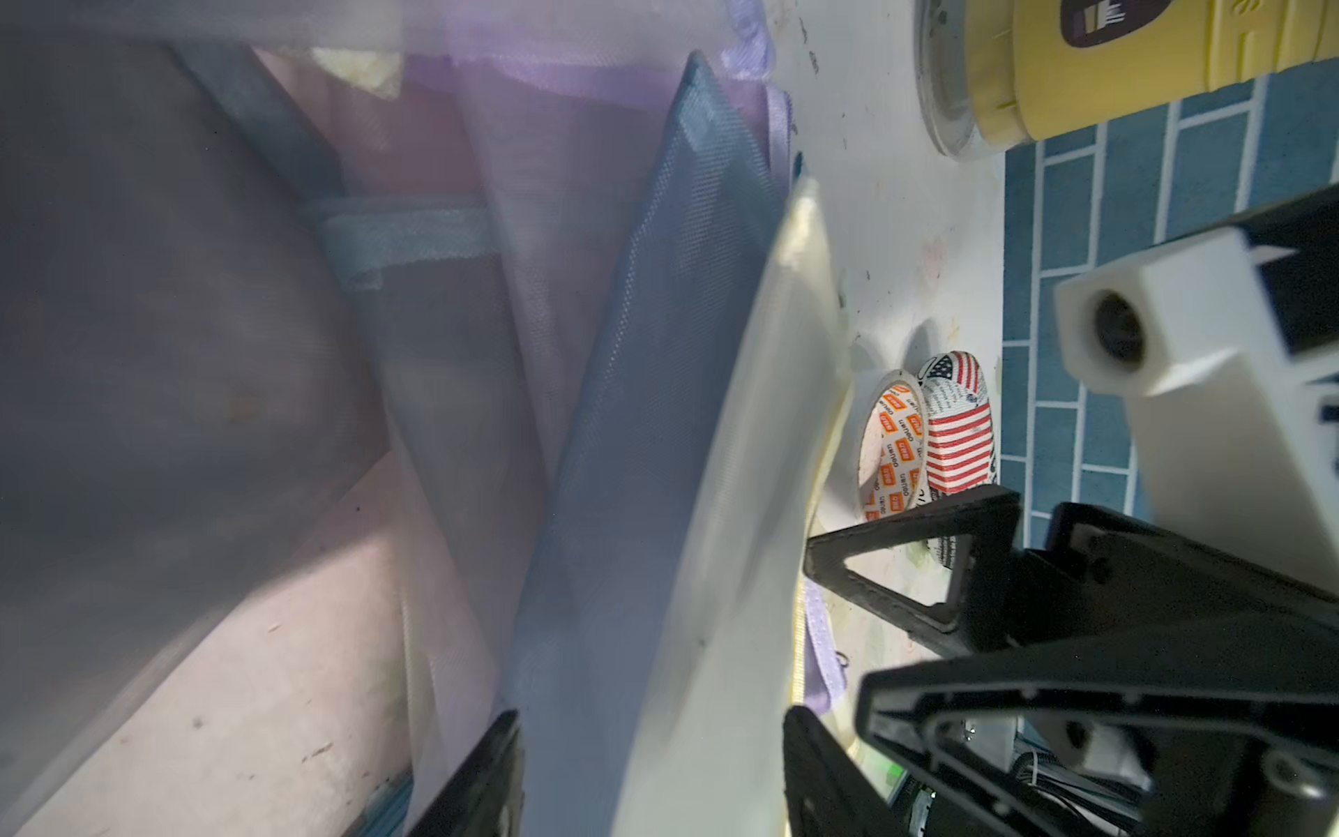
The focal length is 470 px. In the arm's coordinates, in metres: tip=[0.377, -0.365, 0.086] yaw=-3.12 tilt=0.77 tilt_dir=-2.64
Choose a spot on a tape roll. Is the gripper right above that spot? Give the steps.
Tape roll: at (872, 483)
Spot straight below the gripper: (519, 589)
Offset right in the image ≈ 0.224 m
Offset up in the image ≈ -0.003 m
Image right, in the arm's axes = (cos(yaw), sin(yaw)) = (cos(-3.12), sin(-3.12)) = (-1.000, -0.022)
Image up, in the arm's axes = (-sin(yaw), cos(yaw)) = (0.022, -1.000)
Move = offset right · image right + offset up · image up = 0.224 · (-1.000, -0.022) + (-0.003) · (0.022, -1.000) = (-0.224, -0.002) m
Goal = tip + move = (0.377, -0.365) + (-0.224, -0.002) = (0.153, -0.367) m
Length of the move = √((-0.224)² + (-0.002)²) = 0.224 m
Lined up (within 0.02 m)? 0.224 ≥ 0.02, so no
